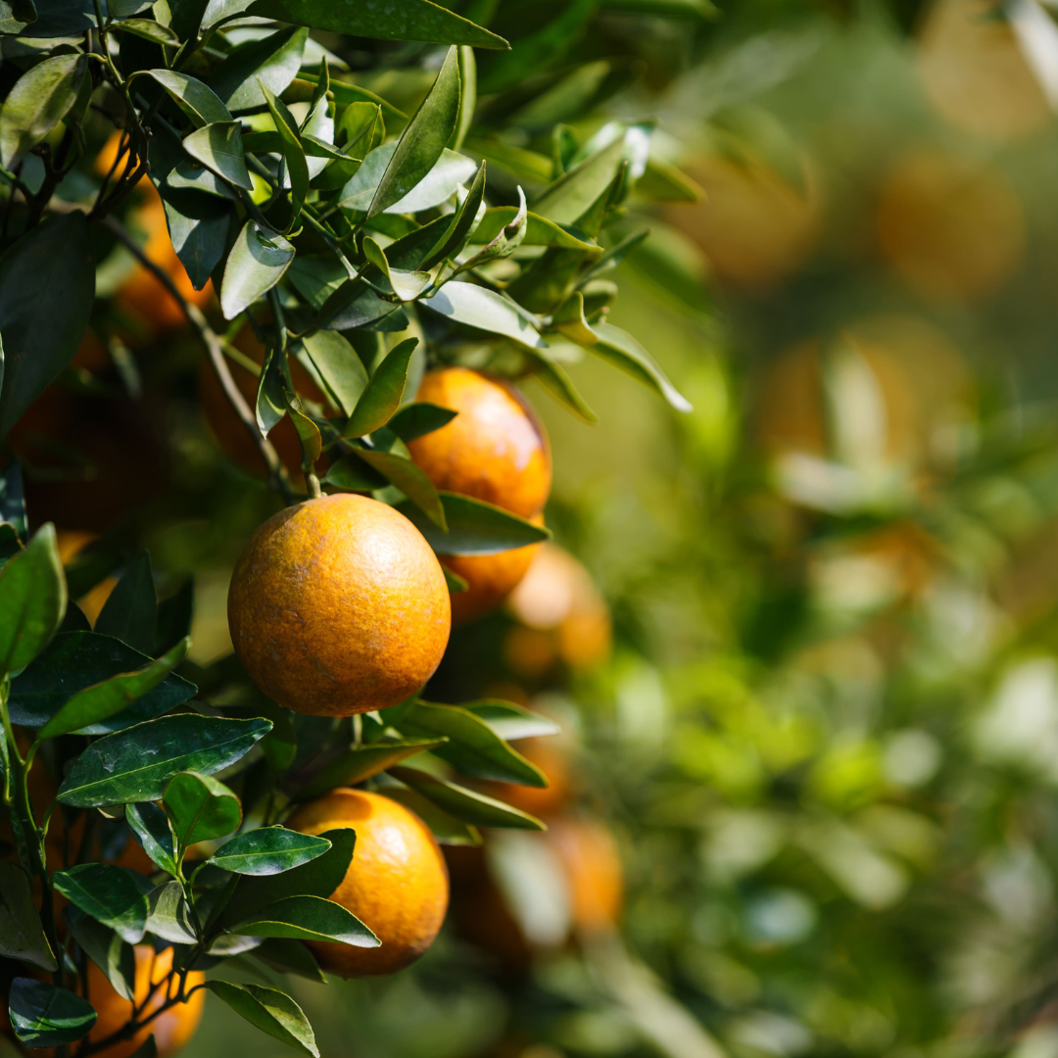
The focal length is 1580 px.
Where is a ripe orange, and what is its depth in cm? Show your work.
Position in the image: (338, 606)
Edges: (238, 562), (441, 652)
Size in the image = √((441 - 238)² + (652 - 562)²) = 222 px
Actual size ≈ 6.6 cm
Distance from the camera = focal length × actual size / size in the image = 1580 × 6.6 / 222 = 47.0 cm
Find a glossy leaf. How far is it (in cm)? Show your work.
Position in the image: (156, 756)
Edges: (61, 789), (269, 723)
Size in the image = √((269 - 61)² + (789 - 723)²) = 218 px
Actual size ≈ 6.4 cm
Distance from the camera = focal length × actual size / size in the image = 1580 × 6.4 / 218 = 46.4 cm
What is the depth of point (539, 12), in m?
0.611
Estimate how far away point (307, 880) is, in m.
0.480
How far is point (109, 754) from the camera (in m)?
0.458
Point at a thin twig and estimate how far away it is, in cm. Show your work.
Position in the image: (214, 359)
Edges: (108, 215), (292, 501)
Size in the image = √((292 - 108)² + (501 - 215)²) = 340 px
Actual size ≈ 11.0 cm
Distance from the camera = focal length × actual size / size in the image = 1580 × 11.0 / 340 = 51.1 cm
